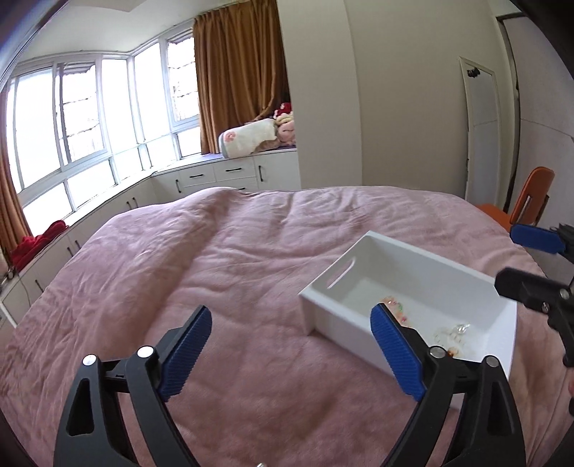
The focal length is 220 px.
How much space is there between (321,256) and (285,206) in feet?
0.998

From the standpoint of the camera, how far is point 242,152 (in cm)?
152.3

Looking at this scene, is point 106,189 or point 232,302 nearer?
point 232,302

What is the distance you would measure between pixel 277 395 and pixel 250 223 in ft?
1.506

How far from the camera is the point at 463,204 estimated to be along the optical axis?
0.589m

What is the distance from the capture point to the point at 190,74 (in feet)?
5.733

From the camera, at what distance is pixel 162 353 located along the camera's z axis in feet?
0.219

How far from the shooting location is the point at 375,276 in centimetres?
39.2

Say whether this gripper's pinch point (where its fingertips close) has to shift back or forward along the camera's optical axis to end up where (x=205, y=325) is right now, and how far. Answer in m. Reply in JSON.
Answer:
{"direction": "back", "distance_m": 0.031}

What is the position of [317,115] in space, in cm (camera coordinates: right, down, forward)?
(15.7, -73.7, 106.8)

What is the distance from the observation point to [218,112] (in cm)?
173.3

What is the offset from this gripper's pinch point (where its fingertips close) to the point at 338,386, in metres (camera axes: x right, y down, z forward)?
(0.065, 0.149, 0.114)

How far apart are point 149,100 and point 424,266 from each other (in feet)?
10.094

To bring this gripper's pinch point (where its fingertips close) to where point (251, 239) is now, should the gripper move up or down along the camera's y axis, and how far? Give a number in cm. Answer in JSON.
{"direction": "up", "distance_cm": 5.6}

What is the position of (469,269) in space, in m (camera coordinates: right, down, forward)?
(0.271, 0.033, 0.248)

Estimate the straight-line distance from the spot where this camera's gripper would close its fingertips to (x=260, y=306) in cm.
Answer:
26.1

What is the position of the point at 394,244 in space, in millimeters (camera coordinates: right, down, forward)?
(171, -5, 332)

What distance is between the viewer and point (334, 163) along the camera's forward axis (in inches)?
47.77

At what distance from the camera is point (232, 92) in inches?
66.02

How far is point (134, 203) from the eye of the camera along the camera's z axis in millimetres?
1559

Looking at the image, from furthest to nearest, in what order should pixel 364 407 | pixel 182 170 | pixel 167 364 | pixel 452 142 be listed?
pixel 182 170, pixel 452 142, pixel 364 407, pixel 167 364

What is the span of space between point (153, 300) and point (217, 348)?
18.0 centimetres

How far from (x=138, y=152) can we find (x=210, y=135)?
3.974 feet

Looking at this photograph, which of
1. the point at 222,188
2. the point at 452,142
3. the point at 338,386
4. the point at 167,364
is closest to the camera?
the point at 167,364

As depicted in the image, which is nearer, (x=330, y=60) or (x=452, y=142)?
(x=330, y=60)

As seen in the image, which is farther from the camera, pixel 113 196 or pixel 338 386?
pixel 113 196

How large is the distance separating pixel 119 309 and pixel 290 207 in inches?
22.83
